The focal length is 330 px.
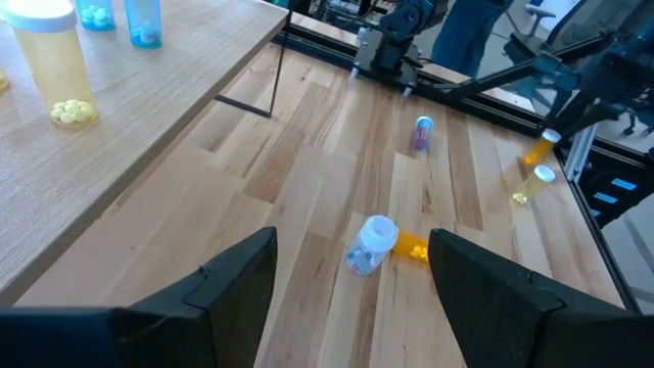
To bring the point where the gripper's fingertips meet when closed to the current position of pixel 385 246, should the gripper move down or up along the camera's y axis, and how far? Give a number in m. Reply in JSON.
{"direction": "down", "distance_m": 0.037}

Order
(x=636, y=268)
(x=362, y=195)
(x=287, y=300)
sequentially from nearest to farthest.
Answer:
(x=287, y=300)
(x=362, y=195)
(x=636, y=268)

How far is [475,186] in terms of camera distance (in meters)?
0.498

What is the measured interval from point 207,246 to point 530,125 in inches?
25.27

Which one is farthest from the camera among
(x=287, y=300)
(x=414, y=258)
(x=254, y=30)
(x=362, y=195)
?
(x=362, y=195)

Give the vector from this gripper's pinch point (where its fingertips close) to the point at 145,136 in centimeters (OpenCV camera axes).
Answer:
(-11.9, -4.9, 8.6)

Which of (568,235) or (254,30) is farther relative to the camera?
(568,235)

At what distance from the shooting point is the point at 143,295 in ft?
0.898

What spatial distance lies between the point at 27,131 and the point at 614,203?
0.933 m

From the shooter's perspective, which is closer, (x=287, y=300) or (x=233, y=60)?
(x=233, y=60)

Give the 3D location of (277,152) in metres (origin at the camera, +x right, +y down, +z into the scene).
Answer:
(-0.068, -0.044, 0.434)

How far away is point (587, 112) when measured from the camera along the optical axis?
502 millimetres

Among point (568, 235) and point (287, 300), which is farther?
point (568, 235)

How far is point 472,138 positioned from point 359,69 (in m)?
0.244

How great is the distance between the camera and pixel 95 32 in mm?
255

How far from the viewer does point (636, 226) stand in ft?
6.908

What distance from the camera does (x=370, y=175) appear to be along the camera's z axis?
452 millimetres

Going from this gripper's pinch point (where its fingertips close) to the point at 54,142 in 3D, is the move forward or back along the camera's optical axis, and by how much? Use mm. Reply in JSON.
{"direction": "forward", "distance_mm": 66}

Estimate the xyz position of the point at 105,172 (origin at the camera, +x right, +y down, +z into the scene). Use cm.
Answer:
(-11.7, -0.8, 17.2)

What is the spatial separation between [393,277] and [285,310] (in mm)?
121

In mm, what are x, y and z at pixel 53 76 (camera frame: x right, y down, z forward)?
(-141, -56, 167)

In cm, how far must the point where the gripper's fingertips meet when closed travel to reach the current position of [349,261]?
24.2

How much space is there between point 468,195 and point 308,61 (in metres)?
0.378

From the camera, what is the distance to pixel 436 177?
487mm

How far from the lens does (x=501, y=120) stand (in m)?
0.646

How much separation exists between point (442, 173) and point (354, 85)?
9.34 inches

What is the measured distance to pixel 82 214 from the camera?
6.05 inches
